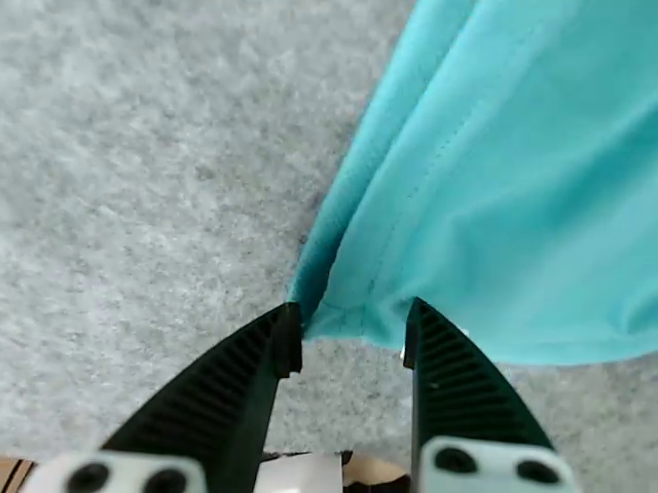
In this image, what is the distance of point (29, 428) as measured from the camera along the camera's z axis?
16.6 cm

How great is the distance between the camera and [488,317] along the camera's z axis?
13.3 centimetres

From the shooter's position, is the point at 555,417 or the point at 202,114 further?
the point at 555,417

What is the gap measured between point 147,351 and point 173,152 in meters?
0.069

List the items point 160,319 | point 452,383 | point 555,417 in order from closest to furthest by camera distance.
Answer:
point 452,383, point 160,319, point 555,417

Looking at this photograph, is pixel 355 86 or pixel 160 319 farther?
pixel 160 319

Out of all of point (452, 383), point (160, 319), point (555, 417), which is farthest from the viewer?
point (555, 417)

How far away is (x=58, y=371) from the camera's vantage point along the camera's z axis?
150 mm

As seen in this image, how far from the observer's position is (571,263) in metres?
0.122

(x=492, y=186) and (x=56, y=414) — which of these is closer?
(x=492, y=186)

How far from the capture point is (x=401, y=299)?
12.9 cm

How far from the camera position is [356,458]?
0.180 metres

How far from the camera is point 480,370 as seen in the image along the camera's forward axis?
9.8 centimetres

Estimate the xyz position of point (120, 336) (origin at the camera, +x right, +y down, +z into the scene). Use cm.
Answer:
(-5.9, 2.9, 14.2)

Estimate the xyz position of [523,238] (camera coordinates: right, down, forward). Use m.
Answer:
(0.052, -0.001, 0.119)

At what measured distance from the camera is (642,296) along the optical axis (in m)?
0.127

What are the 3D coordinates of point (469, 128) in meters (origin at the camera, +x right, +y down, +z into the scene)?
(0.033, -0.025, 0.103)

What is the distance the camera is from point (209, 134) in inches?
4.21

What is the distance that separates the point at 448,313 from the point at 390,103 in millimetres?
63

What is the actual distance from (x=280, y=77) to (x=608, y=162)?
7.6cm

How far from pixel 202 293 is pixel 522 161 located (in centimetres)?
9.0

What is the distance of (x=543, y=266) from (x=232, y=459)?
9.0cm

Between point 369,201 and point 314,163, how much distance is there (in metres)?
0.016
